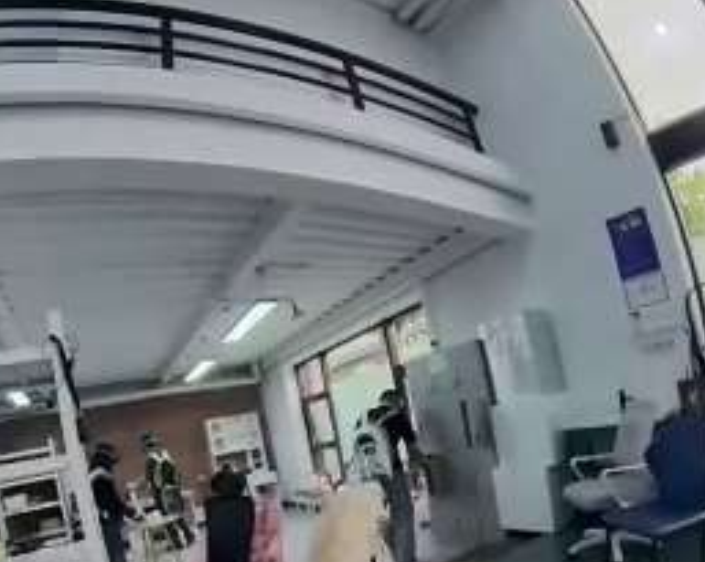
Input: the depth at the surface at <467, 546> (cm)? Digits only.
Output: 275.5
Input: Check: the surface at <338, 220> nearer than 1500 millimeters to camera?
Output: nope
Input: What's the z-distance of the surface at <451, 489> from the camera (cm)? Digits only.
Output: 320.0
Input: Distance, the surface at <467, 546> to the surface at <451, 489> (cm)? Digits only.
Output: 54.3
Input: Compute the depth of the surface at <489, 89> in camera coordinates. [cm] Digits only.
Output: 394.2
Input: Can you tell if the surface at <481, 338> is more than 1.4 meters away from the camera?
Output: yep
